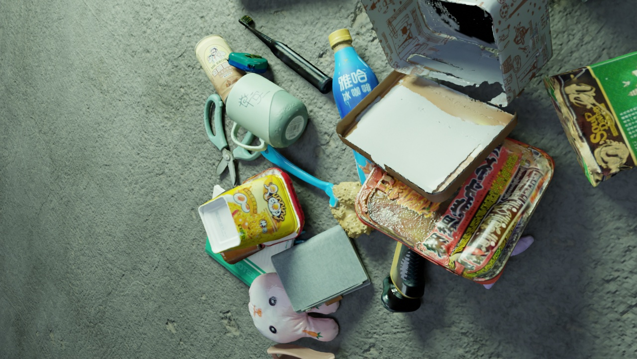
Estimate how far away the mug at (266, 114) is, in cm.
70.8
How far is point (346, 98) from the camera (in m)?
0.590
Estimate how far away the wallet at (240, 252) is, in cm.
81.1
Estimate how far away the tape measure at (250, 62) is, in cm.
73.5
